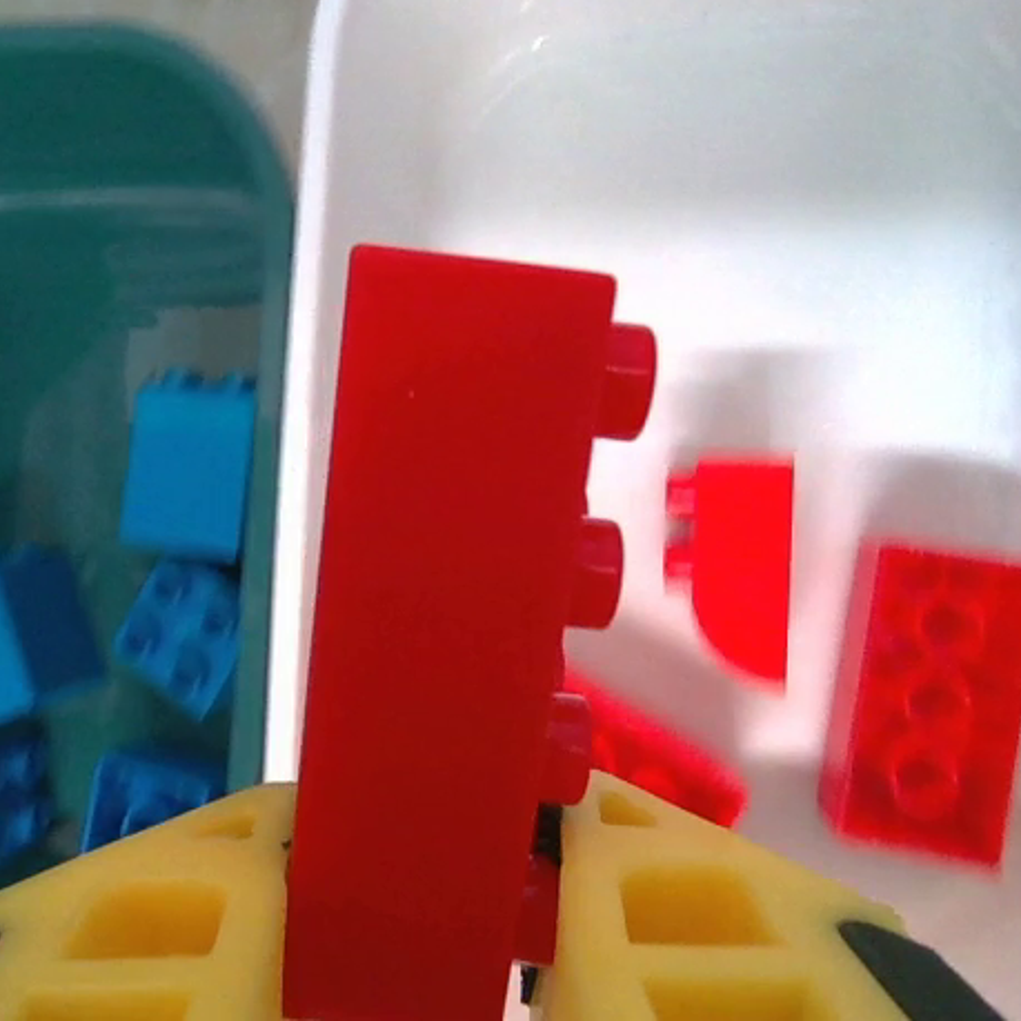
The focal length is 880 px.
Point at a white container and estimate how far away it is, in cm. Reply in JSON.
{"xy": [841, 170], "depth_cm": 20.5}
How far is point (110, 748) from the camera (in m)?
0.25
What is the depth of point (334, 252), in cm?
18.0
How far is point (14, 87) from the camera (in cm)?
19.9
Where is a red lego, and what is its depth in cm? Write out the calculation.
Location: (939, 632)
Edges: (905, 847), (956, 555)
Apparent size = √((956 - 905)² + (847 - 555)²) = 296 px
Physical size ≈ 6.2 cm
Depth = focal length × physical size / apparent size = 880 × 6.2 / 296 = 18.4 cm
